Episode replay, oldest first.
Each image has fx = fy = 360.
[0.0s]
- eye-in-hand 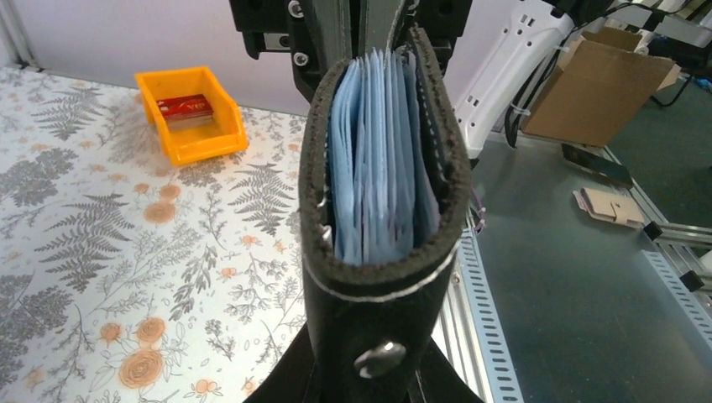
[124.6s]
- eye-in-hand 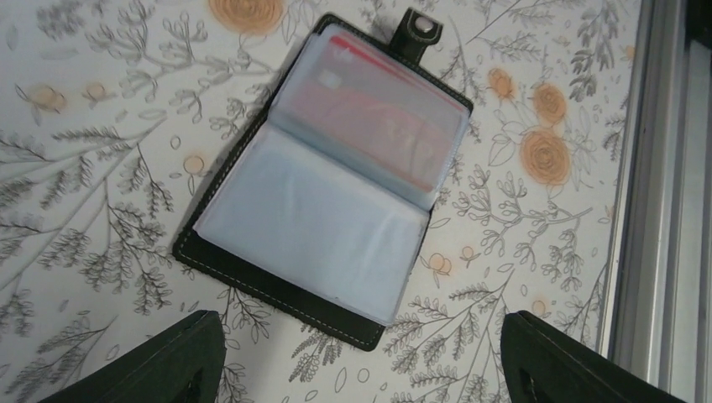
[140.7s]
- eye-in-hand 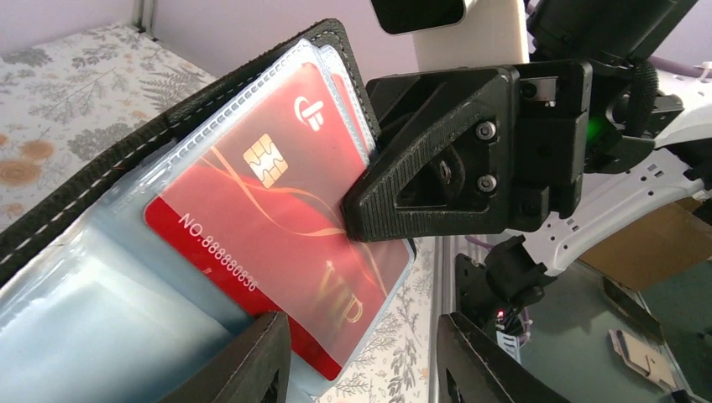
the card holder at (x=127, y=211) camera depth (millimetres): 67
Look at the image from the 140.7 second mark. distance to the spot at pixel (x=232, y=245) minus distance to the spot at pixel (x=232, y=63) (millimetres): -668
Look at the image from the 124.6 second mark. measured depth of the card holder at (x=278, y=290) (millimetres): 168
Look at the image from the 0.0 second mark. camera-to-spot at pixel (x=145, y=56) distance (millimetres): 719
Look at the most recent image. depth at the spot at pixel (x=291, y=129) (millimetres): 89
